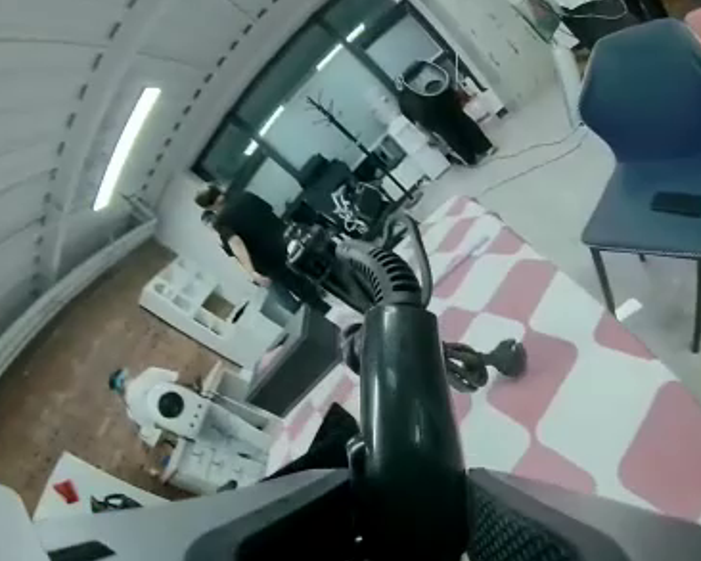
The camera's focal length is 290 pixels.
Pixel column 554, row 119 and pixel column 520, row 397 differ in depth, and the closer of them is pixel column 520, row 397.
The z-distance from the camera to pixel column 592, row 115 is 0.658 m.
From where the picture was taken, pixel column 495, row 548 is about 0.060 m away.
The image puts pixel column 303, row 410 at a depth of 0.536 m.
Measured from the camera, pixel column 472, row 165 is 2.950 m away.
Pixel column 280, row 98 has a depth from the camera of 3.711 m.
